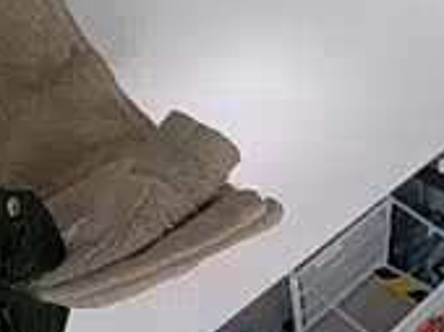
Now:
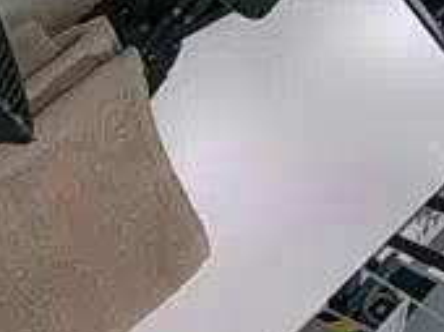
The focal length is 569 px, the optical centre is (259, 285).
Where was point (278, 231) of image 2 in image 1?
[257, 127]
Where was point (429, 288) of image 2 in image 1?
out of view
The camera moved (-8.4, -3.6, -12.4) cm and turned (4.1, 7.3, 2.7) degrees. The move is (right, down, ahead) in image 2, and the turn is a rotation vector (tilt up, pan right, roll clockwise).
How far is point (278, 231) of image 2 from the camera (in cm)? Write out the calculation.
Same point in image 1: (257, 127)
Lens distortion: small
With the camera's turn undone = (257, 127) rotated by (-4.1, -7.3, -2.7) degrees = (178, 171)
Shift in x = 178 - 278 = -100 px
Pixels from centre = 178 - 259 = -81 px
Depth = (focal length × move right - pixels from centre × move ahead) / shift = (569 × (-8.4) - (-81) × (-12.4)) / (-100) = (-4779.6 - 1004.4) / (-100) = -5784 / (-100) = 57.8 cm
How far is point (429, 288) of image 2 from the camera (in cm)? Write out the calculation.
Same point in image 1: out of view, so can't triangulate
Depth by eye ≈ 286.2 cm
